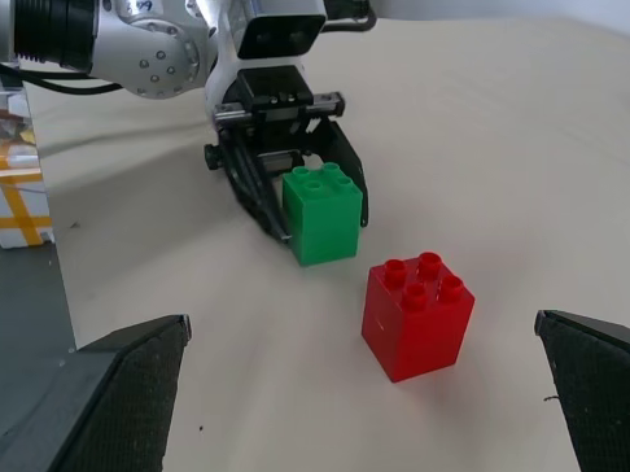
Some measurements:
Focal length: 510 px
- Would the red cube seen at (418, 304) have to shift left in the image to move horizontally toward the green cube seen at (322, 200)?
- yes
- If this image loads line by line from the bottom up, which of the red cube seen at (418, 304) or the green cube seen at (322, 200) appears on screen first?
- the red cube
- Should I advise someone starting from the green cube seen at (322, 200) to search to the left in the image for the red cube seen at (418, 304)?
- no
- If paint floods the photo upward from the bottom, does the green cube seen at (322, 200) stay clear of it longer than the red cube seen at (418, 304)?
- yes
